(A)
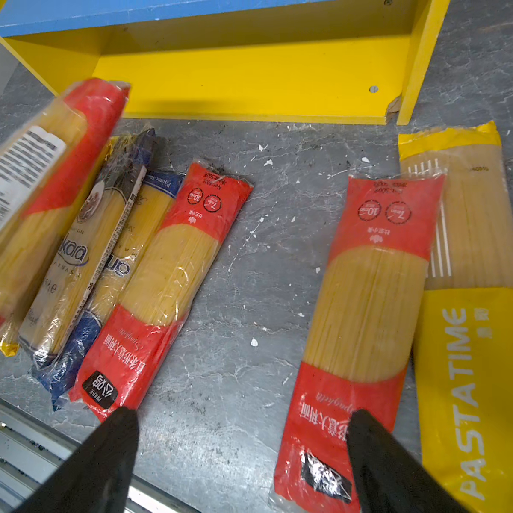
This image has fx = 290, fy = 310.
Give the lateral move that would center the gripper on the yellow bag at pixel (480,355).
Probably 18.3 centimeters right.
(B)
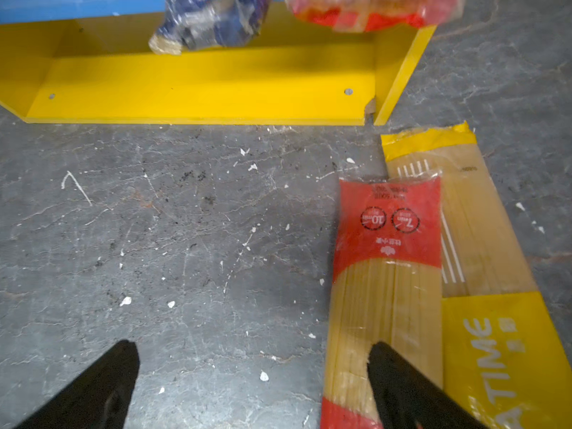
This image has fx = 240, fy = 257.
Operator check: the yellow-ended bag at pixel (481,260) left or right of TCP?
I'm going with right.
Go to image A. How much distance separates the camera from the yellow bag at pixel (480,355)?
The camera is 21.7 centimeters from the yellow bag at pixel (480,355).
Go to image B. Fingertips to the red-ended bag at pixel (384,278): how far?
It's 15.1 centimeters.
